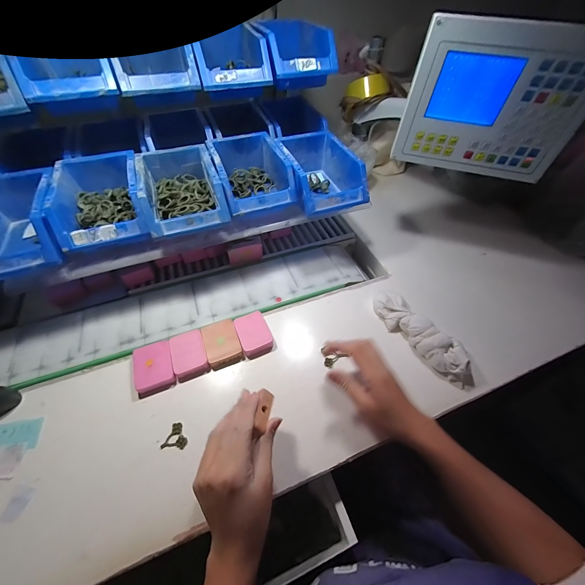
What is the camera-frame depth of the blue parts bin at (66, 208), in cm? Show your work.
Edges: (45, 212), (137, 195)
True size parallel to the image plane ≈ 15.8 cm
Apparent size = √((137 - 45)² + (212 - 195)²) = 94 px
Focal length ≈ 260 px
Depth = focal length · true size / apparent size = 260 · 15.8 / 94 = 43.7 cm
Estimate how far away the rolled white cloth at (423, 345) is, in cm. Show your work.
Edges: (372, 300), (473, 381)
True size parallel to the image plane ≈ 21.7 cm
Apparent size = √((473 - 372)² + (381 - 300)²) = 129 px
Depth = focal length · true size / apparent size = 260 · 21.7 / 129 = 43.7 cm
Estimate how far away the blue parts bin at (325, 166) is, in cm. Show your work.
Edges: (314, 132), (333, 214)
True size parallel to the image plane ≈ 16.2 cm
Apparent size = √((333 - 314)² + (214 - 132)²) = 84 px
Depth = focal length · true size / apparent size = 260 · 16.2 / 84 = 50.1 cm
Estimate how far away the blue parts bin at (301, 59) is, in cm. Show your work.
Edges: (256, 30), (332, 31)
True size parallel to the image plane ≈ 15.1 cm
Apparent size = √((332 - 256)² + (31 - 30)²) = 76 px
Depth = focal length · true size / apparent size = 260 · 15.1 / 76 = 51.7 cm
